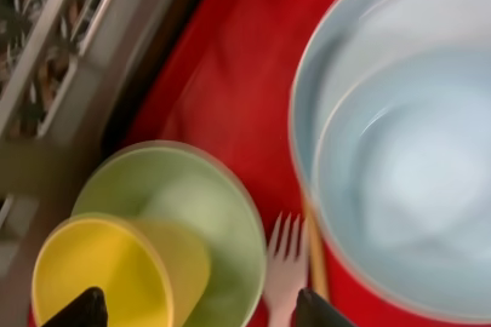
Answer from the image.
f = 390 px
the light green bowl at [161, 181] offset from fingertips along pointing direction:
0.149 meters
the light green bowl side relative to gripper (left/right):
Left
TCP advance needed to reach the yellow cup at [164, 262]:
0.066 meters
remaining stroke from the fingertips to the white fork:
0.115 meters
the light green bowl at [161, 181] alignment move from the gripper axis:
0.025 meters to the left; 0.042 meters down
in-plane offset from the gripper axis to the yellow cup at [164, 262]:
0.016 meters to the left; 0.040 meters down
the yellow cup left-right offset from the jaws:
0.016 meters to the left
